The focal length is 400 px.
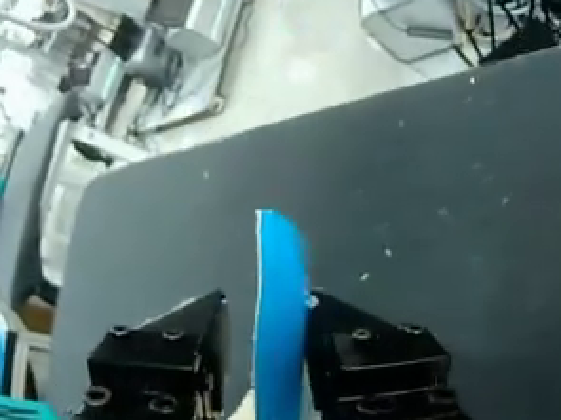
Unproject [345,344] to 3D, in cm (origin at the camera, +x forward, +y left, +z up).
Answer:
(9.3, -1.6, -3.3)

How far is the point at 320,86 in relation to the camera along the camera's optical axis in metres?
1.381

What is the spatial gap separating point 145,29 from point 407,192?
233.1 cm

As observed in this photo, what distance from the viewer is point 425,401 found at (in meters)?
0.083

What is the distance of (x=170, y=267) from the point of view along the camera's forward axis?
0.347 metres

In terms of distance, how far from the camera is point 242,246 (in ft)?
0.935

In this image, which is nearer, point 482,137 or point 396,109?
point 482,137

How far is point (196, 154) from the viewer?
365 millimetres

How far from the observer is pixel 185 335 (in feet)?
0.305

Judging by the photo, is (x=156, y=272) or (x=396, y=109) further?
(x=156, y=272)

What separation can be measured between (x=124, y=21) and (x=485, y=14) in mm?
2005

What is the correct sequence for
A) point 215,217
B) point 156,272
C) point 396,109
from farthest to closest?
1. point 156,272
2. point 215,217
3. point 396,109

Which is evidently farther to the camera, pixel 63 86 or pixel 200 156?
pixel 63 86

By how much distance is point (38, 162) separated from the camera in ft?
3.614

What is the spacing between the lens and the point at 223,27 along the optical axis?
5.942 feet

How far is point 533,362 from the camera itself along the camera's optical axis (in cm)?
13.5

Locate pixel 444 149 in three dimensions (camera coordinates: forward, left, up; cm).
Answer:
(19.3, -8.4, 2.9)

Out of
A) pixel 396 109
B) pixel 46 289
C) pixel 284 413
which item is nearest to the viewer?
pixel 284 413

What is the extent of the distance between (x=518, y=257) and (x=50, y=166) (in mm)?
1215

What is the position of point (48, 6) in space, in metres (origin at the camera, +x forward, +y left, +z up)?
(3.044, 2.266, 1.901)

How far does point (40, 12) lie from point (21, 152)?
233.7 cm

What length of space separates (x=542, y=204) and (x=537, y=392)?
82 millimetres

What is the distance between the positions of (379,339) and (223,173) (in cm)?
25.0
